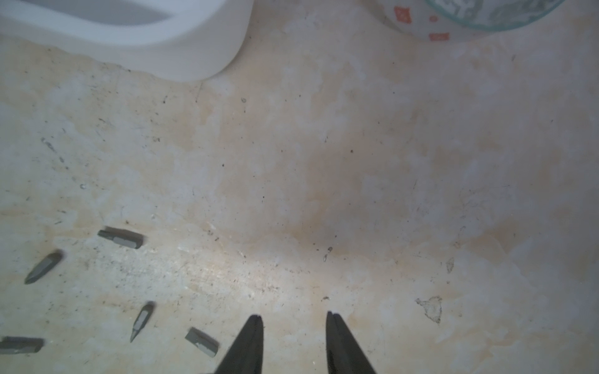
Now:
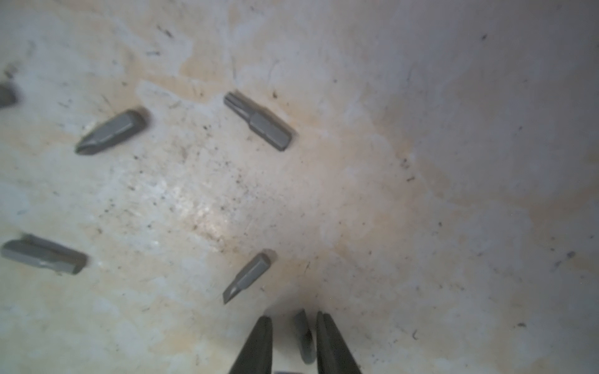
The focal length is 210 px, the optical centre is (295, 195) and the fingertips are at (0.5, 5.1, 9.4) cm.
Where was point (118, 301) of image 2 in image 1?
[67, 362]
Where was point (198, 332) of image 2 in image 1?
[124, 366]
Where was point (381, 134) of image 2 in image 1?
[190, 222]
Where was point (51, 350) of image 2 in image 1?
out of view
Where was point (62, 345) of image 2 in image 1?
out of view
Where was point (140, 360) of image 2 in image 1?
out of view
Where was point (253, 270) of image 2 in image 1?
[142, 316]
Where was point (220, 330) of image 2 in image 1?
[138, 360]
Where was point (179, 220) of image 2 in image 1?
[93, 301]
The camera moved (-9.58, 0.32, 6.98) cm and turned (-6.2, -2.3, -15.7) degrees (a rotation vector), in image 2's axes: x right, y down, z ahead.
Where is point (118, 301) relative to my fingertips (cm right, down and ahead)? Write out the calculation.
In image 1: (67, 362)
Lens distortion: small
Without the rotation = (67, 362) rotated by (6.2, 2.3, 15.7) degrees = (67, 264)
Disparity in x = 67 - 118 = -51 px
Pixels from centre = 67 - 295 = -228 px
Depth = (focal length · move right - pixels from centre · move ahead) / disparity = (210 · (-9.58) - (-228) · 6.98) / (-51) = (-2011.8 - (-1591.44)) / (-51) = -420.36 / (-51) = 8.2 cm
Right of the camera ≈ -7.0 cm
Down from the camera ≈ 3.9 cm
From the fingertips = (right, down, depth) - fingertips = (-7.0, 3.9, 8.2) - (0.5, 5.1, 9.4) = (-7.5, -1.2, -1.2) cm
Between the fingers? no
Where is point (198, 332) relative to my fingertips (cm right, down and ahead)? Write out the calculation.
In image 1: (124, 366)
Lens distortion: small
Without the rotation = (124, 366) rotated by (6.2, 2.3, 15.7) degrees = (115, 282)
Disparity in x = 115 - 198 = -83 px
Pixels from centre = 115 - 295 = -180 px
Depth = (focal length · move right - pixels from centre · move ahead) / disparity = (210 · (-9.58) - (-180) · 6.98) / (-83) = (-2011.8 - (-1256.4)) / (-83) = -755.4 / (-83) = 9.1 cm
Right of the camera ≈ -4.2 cm
Down from the camera ≈ 5.5 cm
From the fingertips = (right, down, depth) - fingertips = (-4.2, 5.5, 9.1) - (0.5, 5.1, 9.4) = (-4.7, 0.4, -0.3) cm
Between the fingers? maybe
